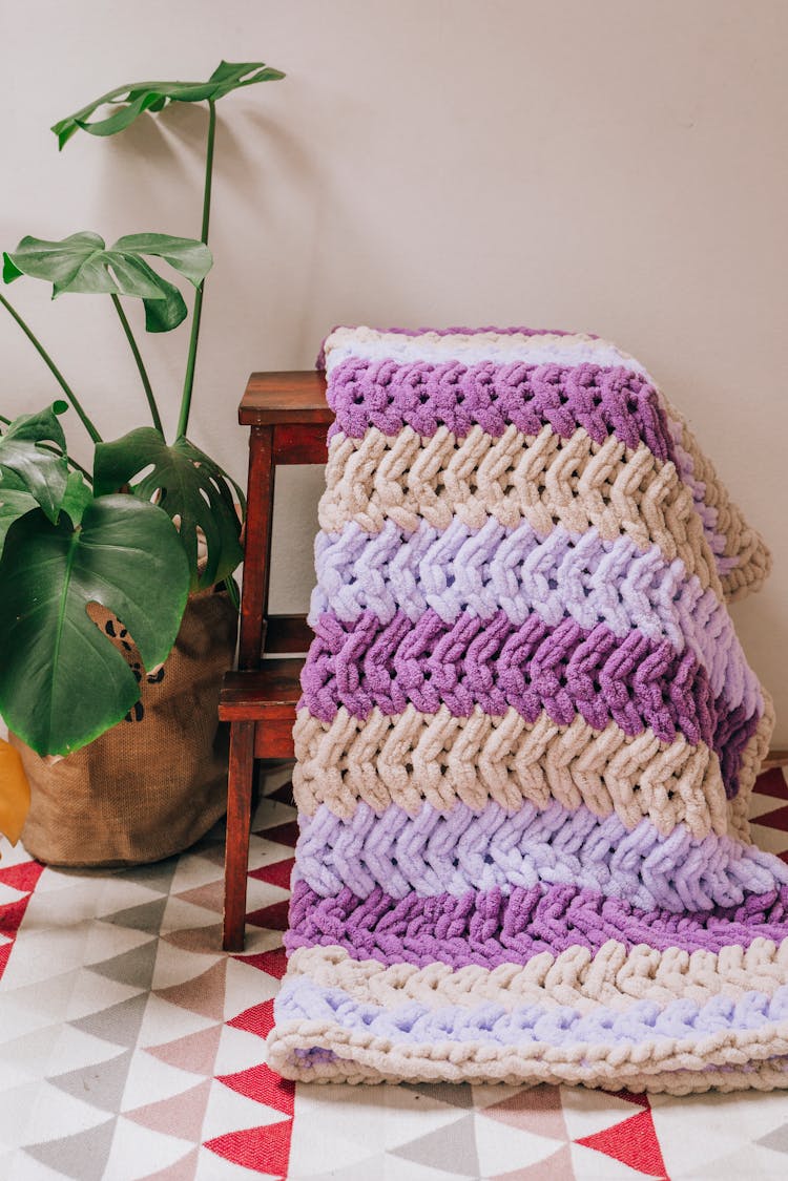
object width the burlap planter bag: 0.28 m
